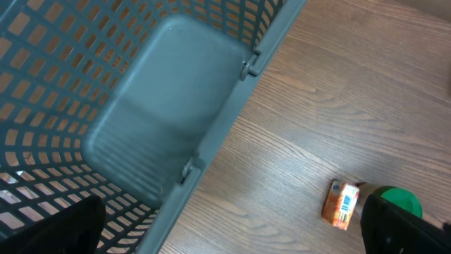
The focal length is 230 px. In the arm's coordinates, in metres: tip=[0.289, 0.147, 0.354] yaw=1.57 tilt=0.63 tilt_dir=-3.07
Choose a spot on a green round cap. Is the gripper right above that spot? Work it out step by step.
Green round cap: at (397, 195)
Where the gripper would land: (234, 176)
Offset right in the image ≈ 0.251 m
Offset up in the image ≈ -0.021 m
Image right, in the arm's axes = (cos(yaw), sin(yaw)) = (cos(1.57), sin(1.57)) = (0.001, 1.000)
Image up, in the arm's axes = (-sin(yaw), cos(yaw)) = (-1.000, 0.001)
Move = offset right · image right + offset up · image up = 0.251 · (0.001, 1.000) + (-0.021) · (-1.000, 0.001) = (0.021, 0.251) m
Target = tip + move = (0.289, 0.147) + (0.021, 0.251) = (0.310, 0.398) m
Length of the move = √(0.021² + 0.251²) = 0.252 m
Lined up (within 0.02 m)? 0.252 ≥ 0.02, so no
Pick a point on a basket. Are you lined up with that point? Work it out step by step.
Basket: at (130, 76)
Where the gripper would land: (234, 176)
Offset right in the image ≈ -0.216 m
Offset up in the image ≈ 0.200 m
Image right, in the arm's axes = (cos(yaw), sin(yaw)) = (cos(1.57), sin(1.57)) = (0.001, 1.000)
Image up, in the arm's axes = (-sin(yaw), cos(yaw)) = (-1.000, 0.001)
Move = offset right · image right + offset up · image up = -0.216 · (0.001, 1.000) + 0.200 · (-1.000, 0.001) = (-0.200, -0.216) m
Target = tip + move = (0.289, 0.147) + (-0.200, -0.216) = (0.089, -0.069) m
Length of the move = √((-0.200)² + (-0.216)²) = 0.294 m
Lined up (within 0.02 m)? 0.294 ≥ 0.02, so no
